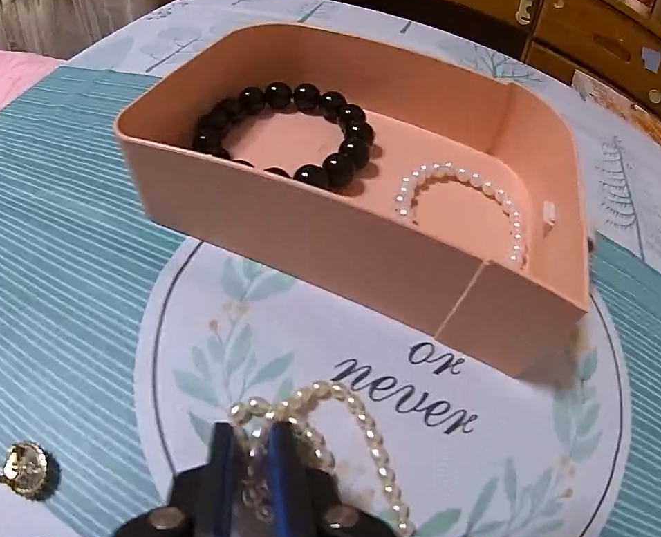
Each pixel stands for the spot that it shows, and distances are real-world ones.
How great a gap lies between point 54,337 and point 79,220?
61 mm

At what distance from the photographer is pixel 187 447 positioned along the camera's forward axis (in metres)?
0.12

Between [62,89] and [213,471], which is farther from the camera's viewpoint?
[62,89]

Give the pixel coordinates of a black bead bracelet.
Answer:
[291, 136]

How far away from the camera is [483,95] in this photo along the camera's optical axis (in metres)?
0.20

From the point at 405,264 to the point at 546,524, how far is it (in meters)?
0.10

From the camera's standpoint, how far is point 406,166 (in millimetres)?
205

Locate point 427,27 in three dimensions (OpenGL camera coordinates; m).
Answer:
(0.099, 0.225, -0.342)

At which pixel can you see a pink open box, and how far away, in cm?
(291, 215), 13.6 cm

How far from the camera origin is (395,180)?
198 mm

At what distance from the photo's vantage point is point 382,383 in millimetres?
140

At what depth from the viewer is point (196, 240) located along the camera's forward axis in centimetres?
16.8

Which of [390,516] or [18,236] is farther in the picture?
[18,236]

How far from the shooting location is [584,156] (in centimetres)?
25.0

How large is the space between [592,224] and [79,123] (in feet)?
1.00

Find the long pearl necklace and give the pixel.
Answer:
[360, 423]

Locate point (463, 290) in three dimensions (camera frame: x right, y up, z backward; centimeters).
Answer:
(4.2, -0.6, -12.8)

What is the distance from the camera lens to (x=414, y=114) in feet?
0.73

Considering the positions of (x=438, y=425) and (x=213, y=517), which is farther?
(x=438, y=425)

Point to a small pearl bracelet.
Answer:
[464,202]

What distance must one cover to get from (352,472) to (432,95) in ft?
0.61
